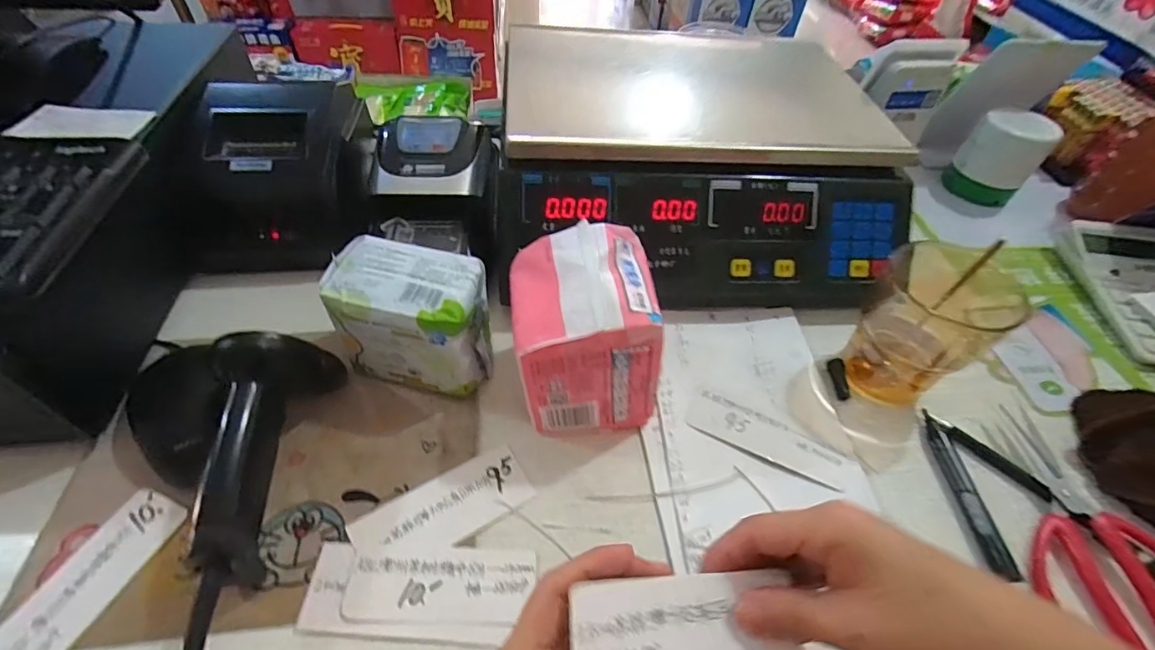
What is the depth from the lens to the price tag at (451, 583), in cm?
29.0
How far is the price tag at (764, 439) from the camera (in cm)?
36.2
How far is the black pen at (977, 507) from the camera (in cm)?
34.0
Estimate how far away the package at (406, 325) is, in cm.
36.2
